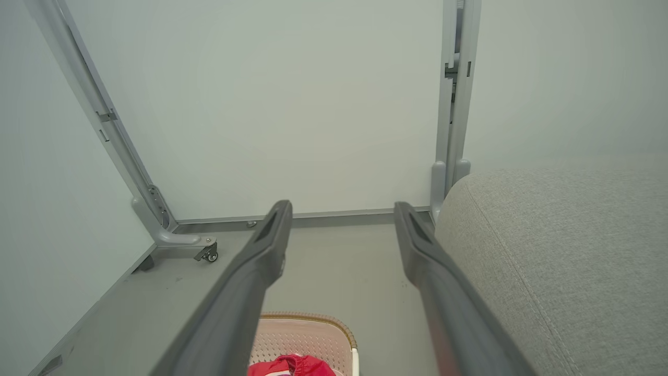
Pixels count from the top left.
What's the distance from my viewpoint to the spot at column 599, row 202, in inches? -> About 12.2 in
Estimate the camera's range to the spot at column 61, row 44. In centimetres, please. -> About 59.4 cm
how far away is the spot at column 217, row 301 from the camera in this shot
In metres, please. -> About 0.067 m
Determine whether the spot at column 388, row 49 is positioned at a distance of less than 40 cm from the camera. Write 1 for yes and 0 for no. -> 0
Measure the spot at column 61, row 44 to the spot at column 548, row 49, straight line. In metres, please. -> About 1.174 m
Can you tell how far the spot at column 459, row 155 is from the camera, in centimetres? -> About 71.0 cm
